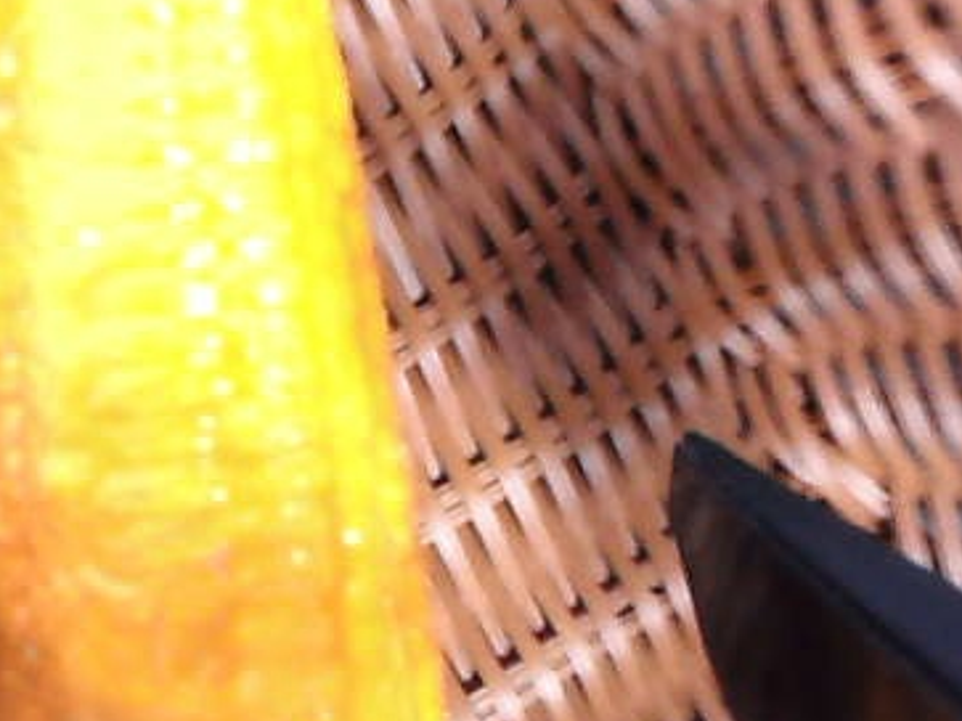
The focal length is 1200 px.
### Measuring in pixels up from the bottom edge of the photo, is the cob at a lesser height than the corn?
yes

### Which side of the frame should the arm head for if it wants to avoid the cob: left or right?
right

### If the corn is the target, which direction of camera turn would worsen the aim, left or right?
right

